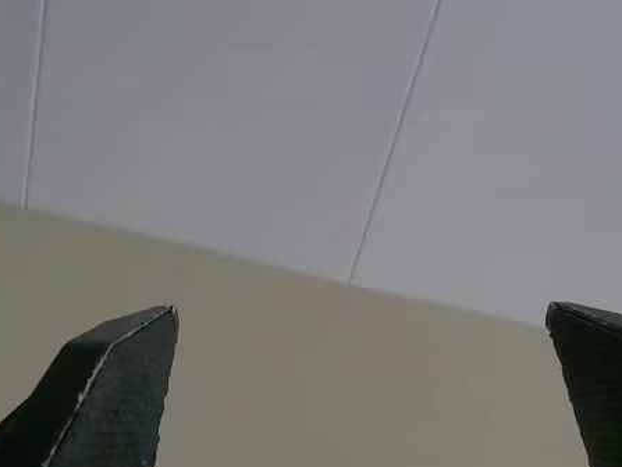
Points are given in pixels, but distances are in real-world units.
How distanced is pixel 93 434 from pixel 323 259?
615mm

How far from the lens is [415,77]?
612mm

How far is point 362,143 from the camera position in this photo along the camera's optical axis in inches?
24.98

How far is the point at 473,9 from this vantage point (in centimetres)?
58.8

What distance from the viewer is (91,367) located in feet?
0.23

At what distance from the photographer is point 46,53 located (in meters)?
0.58

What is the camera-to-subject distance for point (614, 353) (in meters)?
0.08

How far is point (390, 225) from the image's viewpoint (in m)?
0.67

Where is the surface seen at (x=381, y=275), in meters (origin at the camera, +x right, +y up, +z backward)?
(0.090, -0.054, -0.690)

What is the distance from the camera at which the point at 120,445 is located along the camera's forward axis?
7.4cm

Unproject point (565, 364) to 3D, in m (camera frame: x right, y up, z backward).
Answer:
(0.046, -0.024, -0.096)

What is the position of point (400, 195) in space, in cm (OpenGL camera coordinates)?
(10.7, 4.5, -65.8)

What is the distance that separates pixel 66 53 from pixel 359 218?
1.206 feet

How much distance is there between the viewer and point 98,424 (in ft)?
0.22
